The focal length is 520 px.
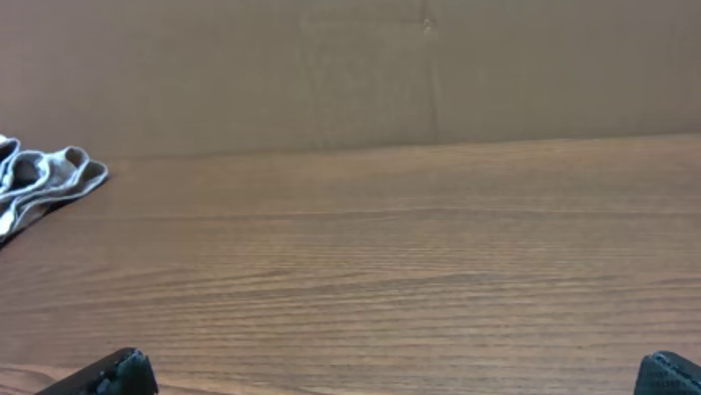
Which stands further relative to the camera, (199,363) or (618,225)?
(618,225)

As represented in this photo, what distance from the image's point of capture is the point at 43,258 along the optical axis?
55.5 cm

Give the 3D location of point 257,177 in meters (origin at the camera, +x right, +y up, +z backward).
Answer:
(-0.113, 0.025, -0.646)

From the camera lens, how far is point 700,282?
1.135ft

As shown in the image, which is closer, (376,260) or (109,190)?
(376,260)

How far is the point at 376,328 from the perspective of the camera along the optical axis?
372 mm

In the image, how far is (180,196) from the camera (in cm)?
63.3

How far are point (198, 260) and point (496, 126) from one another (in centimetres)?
37.1

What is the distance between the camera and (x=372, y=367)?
0.34 meters

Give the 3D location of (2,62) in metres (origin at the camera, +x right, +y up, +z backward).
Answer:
(-0.483, 0.188, -0.755)

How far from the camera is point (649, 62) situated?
536mm

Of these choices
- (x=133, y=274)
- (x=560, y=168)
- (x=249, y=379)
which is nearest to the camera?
(x=249, y=379)

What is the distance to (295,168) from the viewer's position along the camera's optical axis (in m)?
0.65

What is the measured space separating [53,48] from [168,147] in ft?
0.63

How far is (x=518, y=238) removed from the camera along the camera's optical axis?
436 mm

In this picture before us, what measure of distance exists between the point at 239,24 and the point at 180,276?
1.050 feet

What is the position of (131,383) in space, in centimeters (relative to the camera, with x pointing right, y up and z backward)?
(-3.7, -3.2, -9.2)

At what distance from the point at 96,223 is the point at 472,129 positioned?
17.83 inches

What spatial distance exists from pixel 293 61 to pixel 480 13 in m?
0.23

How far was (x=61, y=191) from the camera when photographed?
2.178 feet

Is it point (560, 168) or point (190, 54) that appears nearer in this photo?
point (560, 168)

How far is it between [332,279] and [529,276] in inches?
6.28

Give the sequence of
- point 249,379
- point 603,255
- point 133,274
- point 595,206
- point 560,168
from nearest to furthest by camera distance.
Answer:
point 249,379
point 603,255
point 595,206
point 133,274
point 560,168
